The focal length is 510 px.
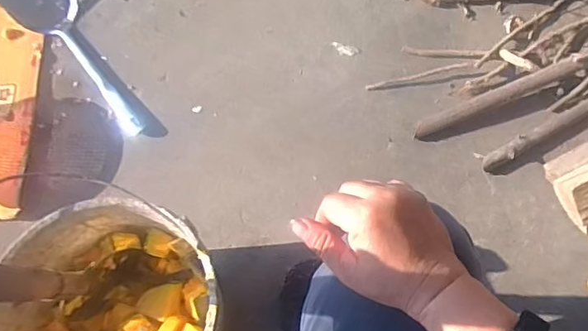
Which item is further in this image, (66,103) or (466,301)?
(66,103)

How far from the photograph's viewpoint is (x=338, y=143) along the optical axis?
0.88 metres

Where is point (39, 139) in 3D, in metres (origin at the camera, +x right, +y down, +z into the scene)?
(-0.422, -0.040, 0.965)

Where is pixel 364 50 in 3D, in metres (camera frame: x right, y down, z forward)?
(0.134, -0.207, 0.938)

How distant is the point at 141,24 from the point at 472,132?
639 mm

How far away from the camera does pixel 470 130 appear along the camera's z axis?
2.773 ft

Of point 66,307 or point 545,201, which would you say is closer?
point 66,307

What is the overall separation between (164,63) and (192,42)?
0.205ft

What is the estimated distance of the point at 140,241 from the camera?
0.74 m

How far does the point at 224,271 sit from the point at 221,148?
0.22 m

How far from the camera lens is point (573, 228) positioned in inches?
30.32

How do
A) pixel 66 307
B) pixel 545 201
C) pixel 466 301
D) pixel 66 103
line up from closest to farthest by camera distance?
1. pixel 466 301
2. pixel 66 307
3. pixel 545 201
4. pixel 66 103

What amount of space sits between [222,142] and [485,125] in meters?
0.46

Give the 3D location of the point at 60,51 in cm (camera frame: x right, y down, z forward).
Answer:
(-40.6, -20.0, 102.1)

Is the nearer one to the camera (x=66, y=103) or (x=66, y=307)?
(x=66, y=307)

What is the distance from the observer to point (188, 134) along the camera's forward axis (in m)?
0.93

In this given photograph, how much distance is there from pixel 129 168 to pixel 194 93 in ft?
0.55

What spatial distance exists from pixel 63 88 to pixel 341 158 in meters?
0.51

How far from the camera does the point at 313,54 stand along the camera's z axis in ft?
3.11

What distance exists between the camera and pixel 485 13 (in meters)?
0.93

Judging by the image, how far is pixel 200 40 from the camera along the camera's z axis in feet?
3.26

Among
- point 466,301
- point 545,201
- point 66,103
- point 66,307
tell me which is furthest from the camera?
point 66,103

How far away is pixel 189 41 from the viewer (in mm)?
995
